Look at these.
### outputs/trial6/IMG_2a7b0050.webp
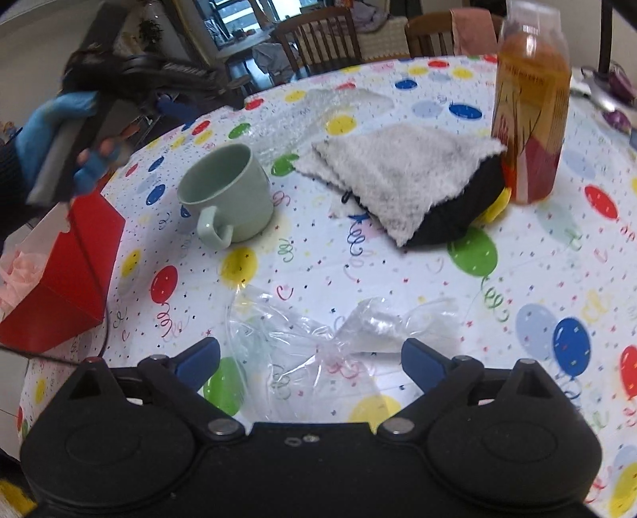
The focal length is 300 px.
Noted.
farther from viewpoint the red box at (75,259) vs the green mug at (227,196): the red box
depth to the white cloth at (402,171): 24cm
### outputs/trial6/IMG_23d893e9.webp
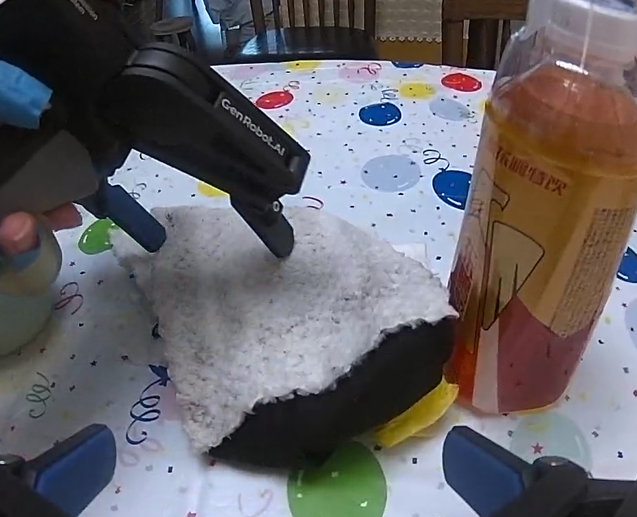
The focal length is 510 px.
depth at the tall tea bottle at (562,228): 16cm
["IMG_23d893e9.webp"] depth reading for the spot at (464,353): 22cm
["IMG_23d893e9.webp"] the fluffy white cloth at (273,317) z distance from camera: 23cm
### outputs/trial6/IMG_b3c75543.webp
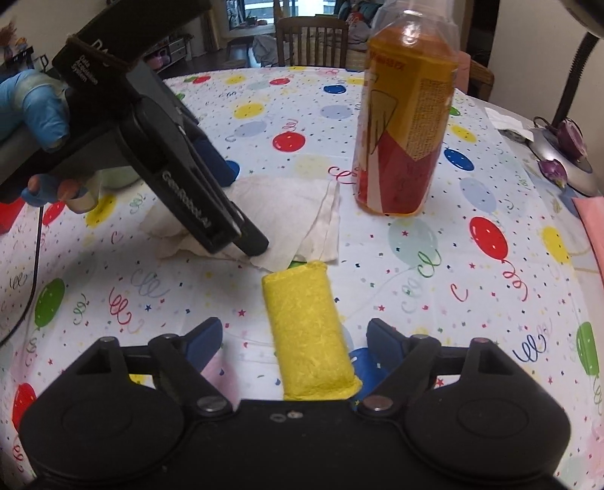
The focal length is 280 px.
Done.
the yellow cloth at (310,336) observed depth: 15cm
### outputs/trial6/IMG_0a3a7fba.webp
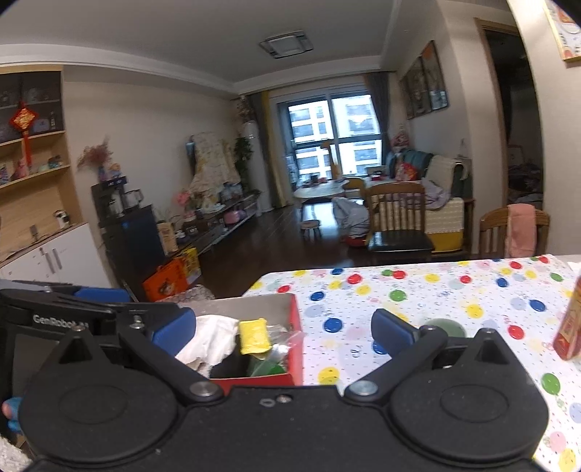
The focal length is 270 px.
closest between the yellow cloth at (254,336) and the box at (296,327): the yellow cloth
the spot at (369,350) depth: 47cm
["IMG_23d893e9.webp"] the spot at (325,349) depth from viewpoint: 21cm
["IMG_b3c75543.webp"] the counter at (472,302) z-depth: 18cm
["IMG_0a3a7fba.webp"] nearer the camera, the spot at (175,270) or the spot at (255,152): the spot at (175,270)
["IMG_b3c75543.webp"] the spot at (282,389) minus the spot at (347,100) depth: -23cm
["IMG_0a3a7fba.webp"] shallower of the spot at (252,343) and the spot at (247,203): the spot at (252,343)
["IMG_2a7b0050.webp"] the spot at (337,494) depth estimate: 4cm
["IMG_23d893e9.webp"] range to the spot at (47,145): 16cm
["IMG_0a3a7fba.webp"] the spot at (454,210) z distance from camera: 177cm
